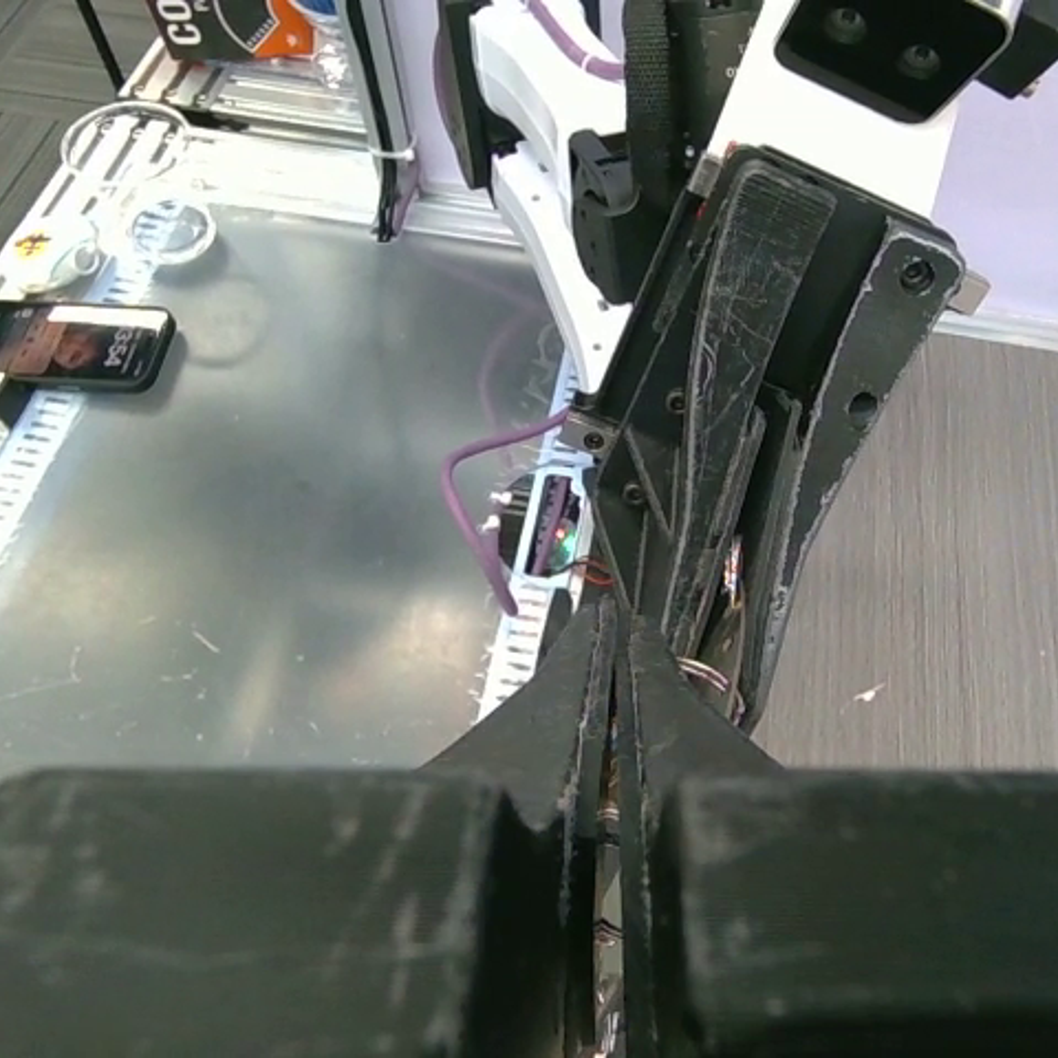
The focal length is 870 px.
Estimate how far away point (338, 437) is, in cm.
62.1
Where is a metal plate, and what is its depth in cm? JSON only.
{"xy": [236, 583], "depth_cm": 56.4}
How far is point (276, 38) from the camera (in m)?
0.797
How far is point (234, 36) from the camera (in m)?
0.790
